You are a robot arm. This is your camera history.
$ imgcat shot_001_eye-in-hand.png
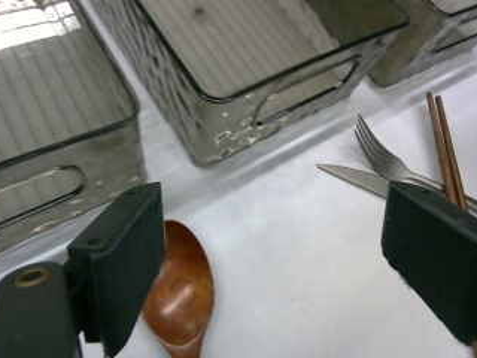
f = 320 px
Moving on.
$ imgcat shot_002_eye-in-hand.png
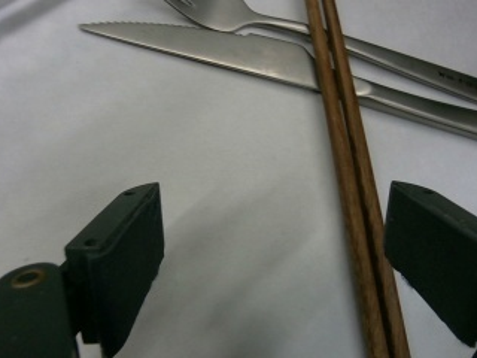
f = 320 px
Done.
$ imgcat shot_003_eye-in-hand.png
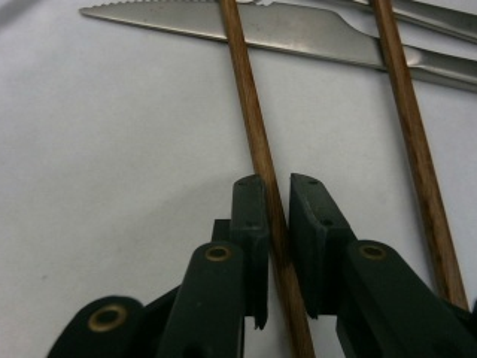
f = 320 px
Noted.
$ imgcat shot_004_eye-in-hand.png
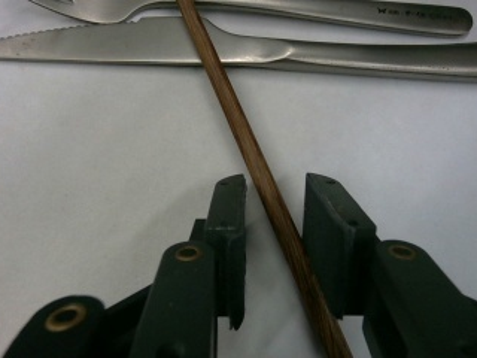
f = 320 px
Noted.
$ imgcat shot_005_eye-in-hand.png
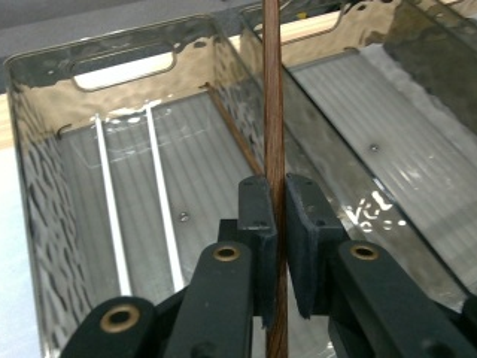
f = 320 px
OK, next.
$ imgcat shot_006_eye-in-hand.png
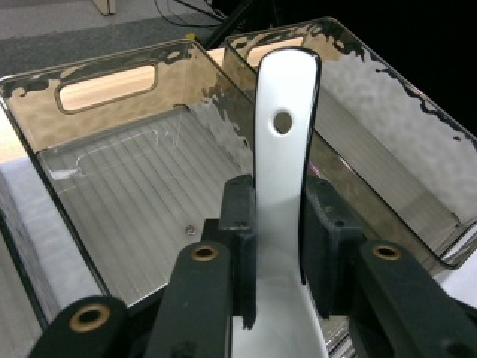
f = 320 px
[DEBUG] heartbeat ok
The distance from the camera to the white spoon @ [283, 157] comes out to 90 millimetres.
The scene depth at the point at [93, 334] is 53 millimetres.
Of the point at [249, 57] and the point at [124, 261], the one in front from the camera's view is the point at [124, 261].
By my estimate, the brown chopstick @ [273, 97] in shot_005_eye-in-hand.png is 98 millimetres from the camera.
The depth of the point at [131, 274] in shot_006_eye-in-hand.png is 235 millimetres.
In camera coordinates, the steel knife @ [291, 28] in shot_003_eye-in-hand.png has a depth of 123 millimetres.
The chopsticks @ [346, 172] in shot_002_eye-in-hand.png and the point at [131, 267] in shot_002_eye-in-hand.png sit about 91 millimetres from each other.
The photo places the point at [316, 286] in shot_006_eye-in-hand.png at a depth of 78 millimetres.
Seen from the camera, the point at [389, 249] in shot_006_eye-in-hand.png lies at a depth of 69 millimetres.
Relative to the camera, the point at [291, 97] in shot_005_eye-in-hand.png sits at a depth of 234 millimetres.
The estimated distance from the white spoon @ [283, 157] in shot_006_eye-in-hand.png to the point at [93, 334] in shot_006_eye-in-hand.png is 60 millimetres.
